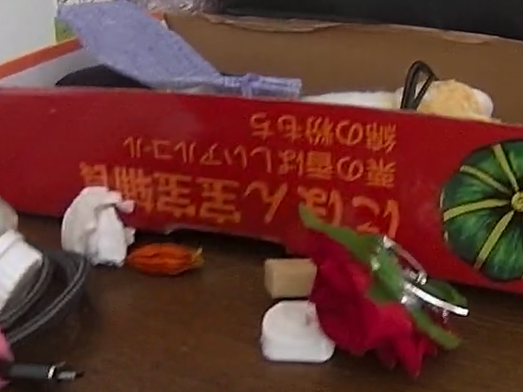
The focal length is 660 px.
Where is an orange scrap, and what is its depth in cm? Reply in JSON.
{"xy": [166, 258], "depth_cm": 28.5}
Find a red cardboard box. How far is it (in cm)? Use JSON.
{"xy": [290, 161], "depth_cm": 26.1}
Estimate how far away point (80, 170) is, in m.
0.297
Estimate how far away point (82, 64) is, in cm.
39.8
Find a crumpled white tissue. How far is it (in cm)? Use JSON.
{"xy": [97, 222], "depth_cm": 28.4}
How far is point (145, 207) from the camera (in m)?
0.297
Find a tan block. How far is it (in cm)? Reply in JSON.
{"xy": [287, 275], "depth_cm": 26.1}
